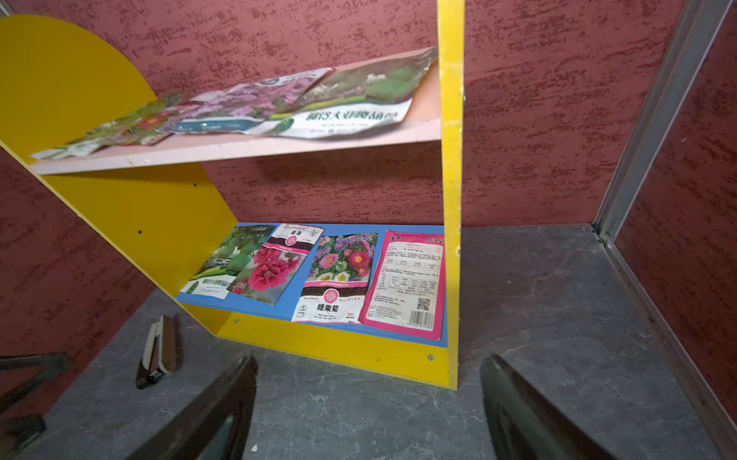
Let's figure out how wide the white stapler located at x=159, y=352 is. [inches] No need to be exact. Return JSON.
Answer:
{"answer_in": 3}
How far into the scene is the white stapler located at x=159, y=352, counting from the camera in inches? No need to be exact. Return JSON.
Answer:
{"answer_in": 21}
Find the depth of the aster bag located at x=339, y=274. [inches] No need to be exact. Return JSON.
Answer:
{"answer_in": 17}
